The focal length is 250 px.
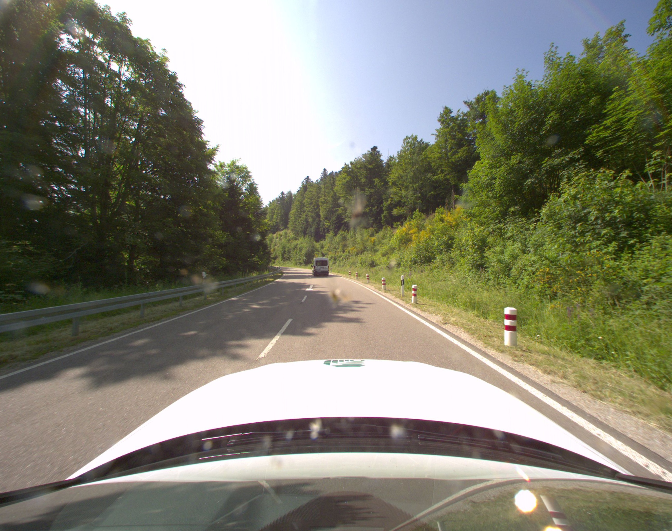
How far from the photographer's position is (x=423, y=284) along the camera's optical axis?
14769mm

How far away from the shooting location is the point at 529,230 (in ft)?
39.5

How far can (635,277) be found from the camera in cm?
541

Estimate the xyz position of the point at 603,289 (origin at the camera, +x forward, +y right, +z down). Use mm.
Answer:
(5625, 5890, 564)

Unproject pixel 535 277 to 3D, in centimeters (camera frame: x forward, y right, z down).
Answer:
(706, 546, 37)

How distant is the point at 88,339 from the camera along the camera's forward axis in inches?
220

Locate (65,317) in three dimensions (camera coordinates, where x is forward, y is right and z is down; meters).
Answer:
(5.37, -5.87, 1.12)

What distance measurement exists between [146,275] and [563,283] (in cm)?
2917

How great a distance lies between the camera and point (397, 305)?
9.40m

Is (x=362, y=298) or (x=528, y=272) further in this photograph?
(x=362, y=298)

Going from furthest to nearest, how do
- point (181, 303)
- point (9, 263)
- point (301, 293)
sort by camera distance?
1. point (301, 293)
2. point (181, 303)
3. point (9, 263)

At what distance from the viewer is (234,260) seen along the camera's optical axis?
35.5 m

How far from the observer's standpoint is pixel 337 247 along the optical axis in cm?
7032

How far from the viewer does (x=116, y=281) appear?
55.2ft

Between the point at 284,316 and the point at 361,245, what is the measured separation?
1875 inches

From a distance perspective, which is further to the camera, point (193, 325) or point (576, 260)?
point (576, 260)

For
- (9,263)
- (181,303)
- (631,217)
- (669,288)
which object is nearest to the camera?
(669,288)

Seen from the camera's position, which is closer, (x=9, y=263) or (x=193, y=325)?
(x=193, y=325)

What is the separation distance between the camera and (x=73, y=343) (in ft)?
17.3

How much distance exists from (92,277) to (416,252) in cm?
2234

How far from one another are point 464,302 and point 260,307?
7.50 m

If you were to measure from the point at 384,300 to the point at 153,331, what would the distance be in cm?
785

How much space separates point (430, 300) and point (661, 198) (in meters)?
8.26
